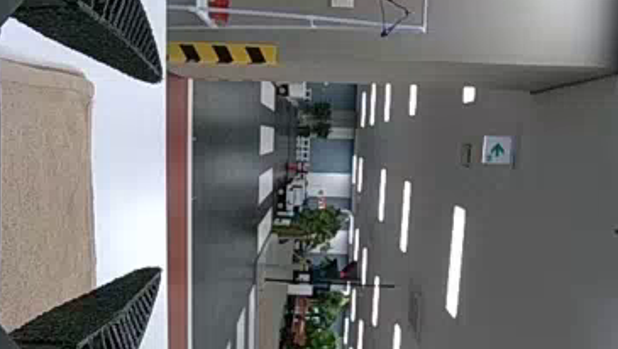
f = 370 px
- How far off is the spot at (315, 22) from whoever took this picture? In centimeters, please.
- 201.6 cm
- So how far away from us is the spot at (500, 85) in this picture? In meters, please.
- 2.616 m
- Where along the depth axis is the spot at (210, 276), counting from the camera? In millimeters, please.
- 3803 mm
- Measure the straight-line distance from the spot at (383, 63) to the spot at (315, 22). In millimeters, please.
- 441 mm
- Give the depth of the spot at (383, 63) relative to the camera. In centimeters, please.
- 207.6 cm
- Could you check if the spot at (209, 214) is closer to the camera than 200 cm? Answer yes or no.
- no
